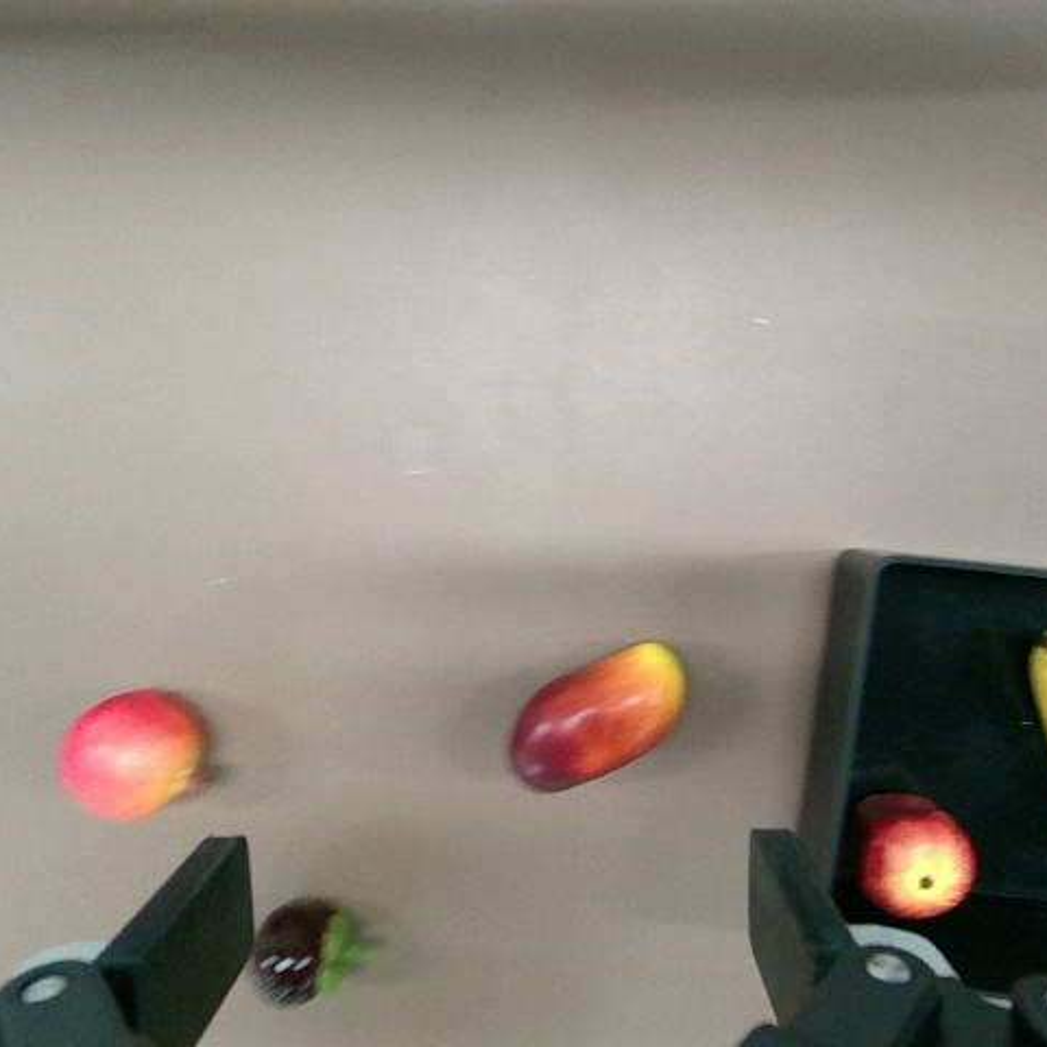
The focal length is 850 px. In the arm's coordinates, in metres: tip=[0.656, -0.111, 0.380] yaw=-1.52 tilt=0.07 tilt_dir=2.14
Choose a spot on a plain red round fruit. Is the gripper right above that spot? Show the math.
Plain red round fruit: at (129, 753)
Spot straight below the gripper: (578, 557)
Gap right in the image ≈ -0.271 m
Gap up in the image ≈ -0.109 m
Image right, in the arm's axes = (cos(yaw), sin(yaw)) = (cos(-1.52), sin(-1.52)) = (0.051, -0.999)
Image up, in the arm's axes = (-sin(yaw), cos(yaw)) = (0.999, 0.051)
Move = gap right * image right + gap up * image up = -0.271 * (0.051, -0.999) + (-0.109) * (0.999, 0.051) = (-0.123, 0.265) m
New position = tip + move = (0.656, -0.111) + (-0.123, 0.265) = (0.533, 0.154) m
Distance to move = sqrt((-0.123)^2 + 0.265^2) = 0.292 m
Lined up (within 0.02 m)? 0.292 >= 0.02, so no
